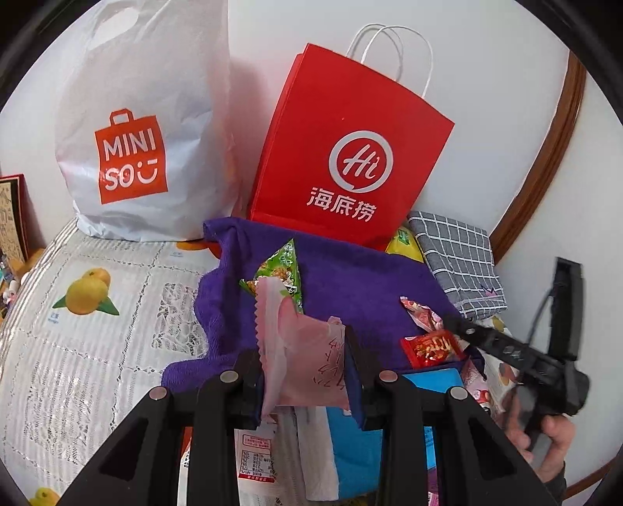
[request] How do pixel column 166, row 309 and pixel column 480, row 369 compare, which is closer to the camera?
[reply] pixel column 166, row 309
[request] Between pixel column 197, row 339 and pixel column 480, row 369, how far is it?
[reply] 343 millimetres
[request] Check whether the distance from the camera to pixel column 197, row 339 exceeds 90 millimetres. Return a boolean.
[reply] true
